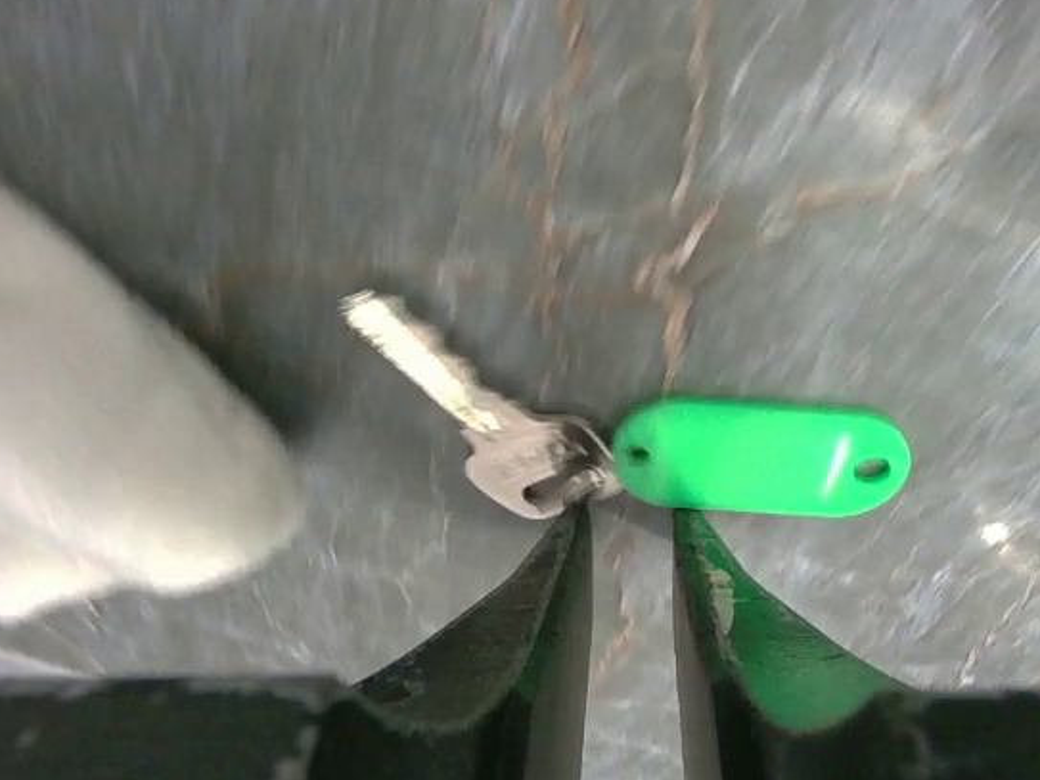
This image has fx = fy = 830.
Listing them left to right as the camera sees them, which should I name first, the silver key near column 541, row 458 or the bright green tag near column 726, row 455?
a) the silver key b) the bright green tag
a
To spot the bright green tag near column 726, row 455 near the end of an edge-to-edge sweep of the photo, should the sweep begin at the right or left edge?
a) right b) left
b
